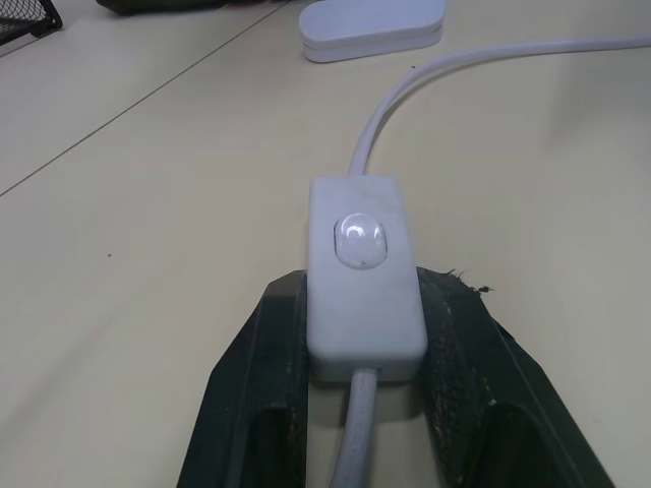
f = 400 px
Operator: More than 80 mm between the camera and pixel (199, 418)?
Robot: no
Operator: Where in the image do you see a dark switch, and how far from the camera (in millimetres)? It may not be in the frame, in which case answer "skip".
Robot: skip
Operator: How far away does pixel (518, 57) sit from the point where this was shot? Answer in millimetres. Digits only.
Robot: 181
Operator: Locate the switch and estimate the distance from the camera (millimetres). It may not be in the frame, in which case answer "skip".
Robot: (362, 275), 87 mm
